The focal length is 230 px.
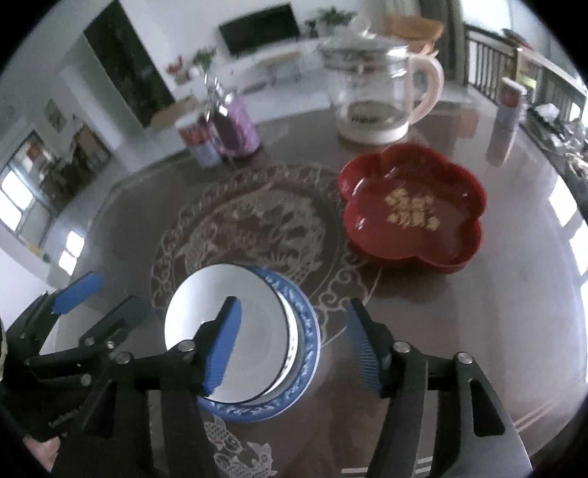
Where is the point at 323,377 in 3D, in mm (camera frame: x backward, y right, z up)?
(-197, 33, -134)

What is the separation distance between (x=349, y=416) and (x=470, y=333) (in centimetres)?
15.2

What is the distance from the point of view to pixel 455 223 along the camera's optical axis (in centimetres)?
21.4

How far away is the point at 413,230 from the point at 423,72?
29.8 centimetres

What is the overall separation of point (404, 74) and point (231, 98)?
0.295 m

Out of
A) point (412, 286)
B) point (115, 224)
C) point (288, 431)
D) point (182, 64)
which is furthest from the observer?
point (182, 64)

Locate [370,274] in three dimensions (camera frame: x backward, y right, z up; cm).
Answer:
(-24.1, 8.9, -3.4)

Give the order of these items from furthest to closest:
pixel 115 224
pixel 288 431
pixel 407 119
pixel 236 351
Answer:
1. pixel 115 224
2. pixel 407 119
3. pixel 288 431
4. pixel 236 351

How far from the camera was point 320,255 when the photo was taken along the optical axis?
27.2cm

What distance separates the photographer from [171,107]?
6.982 feet

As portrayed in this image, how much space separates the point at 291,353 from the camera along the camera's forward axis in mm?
152

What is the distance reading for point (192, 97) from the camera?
2.218m

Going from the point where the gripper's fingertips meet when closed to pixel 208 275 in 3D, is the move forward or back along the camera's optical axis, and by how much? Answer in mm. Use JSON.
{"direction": "forward", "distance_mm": 50}

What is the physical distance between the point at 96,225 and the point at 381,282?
79.6 cm

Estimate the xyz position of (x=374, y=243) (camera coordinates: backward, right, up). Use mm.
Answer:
(-233, 91, 0)

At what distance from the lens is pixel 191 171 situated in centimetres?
47.4

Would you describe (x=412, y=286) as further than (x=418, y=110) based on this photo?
No

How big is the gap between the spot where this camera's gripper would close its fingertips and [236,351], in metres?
0.065

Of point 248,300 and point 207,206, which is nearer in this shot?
point 248,300

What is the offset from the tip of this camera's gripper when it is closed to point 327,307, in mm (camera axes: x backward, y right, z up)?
(-107, 39, -33)

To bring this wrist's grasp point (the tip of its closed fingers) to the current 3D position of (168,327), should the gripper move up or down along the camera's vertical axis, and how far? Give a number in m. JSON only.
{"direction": "down", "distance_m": 0.036}

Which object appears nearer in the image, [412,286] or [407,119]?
[412,286]

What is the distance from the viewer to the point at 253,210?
343 mm

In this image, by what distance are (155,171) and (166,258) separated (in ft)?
1.190

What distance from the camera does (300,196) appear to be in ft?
1.089

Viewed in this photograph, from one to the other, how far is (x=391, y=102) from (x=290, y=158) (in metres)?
0.205

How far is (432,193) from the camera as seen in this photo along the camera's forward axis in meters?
0.245
